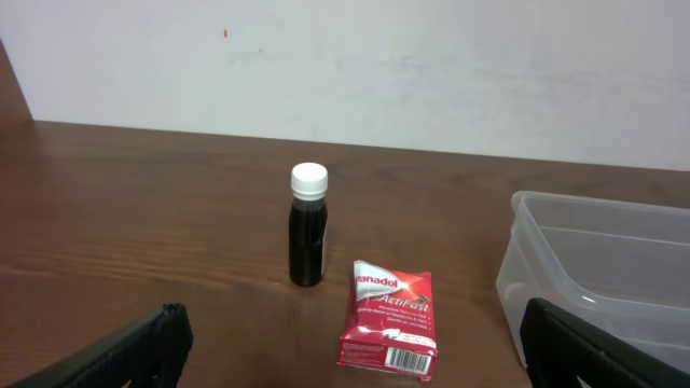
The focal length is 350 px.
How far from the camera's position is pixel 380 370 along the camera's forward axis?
0.259 metres

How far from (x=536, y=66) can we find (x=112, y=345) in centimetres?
60.9

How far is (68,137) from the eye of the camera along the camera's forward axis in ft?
1.829

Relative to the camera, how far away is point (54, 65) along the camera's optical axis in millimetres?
542

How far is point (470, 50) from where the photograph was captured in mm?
516

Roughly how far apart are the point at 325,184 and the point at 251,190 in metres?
0.208

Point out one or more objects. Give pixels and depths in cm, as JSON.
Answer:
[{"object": "white cap", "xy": [309, 180], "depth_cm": 27.6}, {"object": "red packet", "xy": [388, 324], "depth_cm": 25.4}]

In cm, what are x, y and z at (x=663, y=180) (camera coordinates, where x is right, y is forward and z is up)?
(52.9, 58.0, 2.4)

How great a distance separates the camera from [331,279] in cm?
33.7

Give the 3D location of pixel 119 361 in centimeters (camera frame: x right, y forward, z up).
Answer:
(-4.5, 6.8, -3.3)

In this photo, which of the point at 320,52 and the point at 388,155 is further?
the point at 388,155

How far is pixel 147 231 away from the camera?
37.6 cm

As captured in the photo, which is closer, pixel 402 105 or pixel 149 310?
pixel 149 310

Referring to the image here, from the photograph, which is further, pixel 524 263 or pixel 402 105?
pixel 402 105

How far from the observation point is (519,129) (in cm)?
58.0

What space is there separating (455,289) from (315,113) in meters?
0.361

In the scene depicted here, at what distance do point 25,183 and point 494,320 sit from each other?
0.567 m

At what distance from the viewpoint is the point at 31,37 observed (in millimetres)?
521
